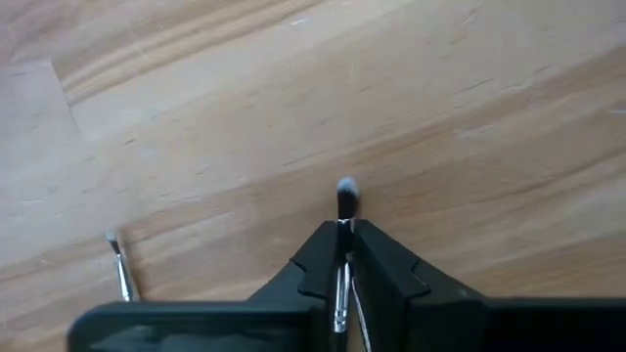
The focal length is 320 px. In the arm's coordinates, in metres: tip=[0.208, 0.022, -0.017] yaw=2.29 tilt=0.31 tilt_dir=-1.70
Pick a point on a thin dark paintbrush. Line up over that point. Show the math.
Thin dark paintbrush: at (344, 199)
Going straight down, the gripper lands at: (350, 227)
Gap right in the picture ~ -0.002 m
Gap up in the picture ~ 0.010 m
Picture right, in the arm's axes = (cos(yaw), sin(yaw)) = (cos(2.29), sin(2.29)) = (-0.659, 0.752)
Picture up, in the arm's axes = (-sin(yaw), cos(yaw)) = (-0.752, -0.659)
Move = gap right * picture right + gap up * picture up = -0.002 * (-0.659, 0.752) + 0.010 * (-0.752, -0.659) = (-0.006, -0.008) m
New position = tip + move = (0.208, 0.022) + (-0.006, -0.008) = (0.202, 0.014) m
Length of the move = sqrt((-0.006)**2 + (-0.008)**2) = 0.010 m
Already lined up (within 0.02 m)? 0.010 < 0.02, so yes
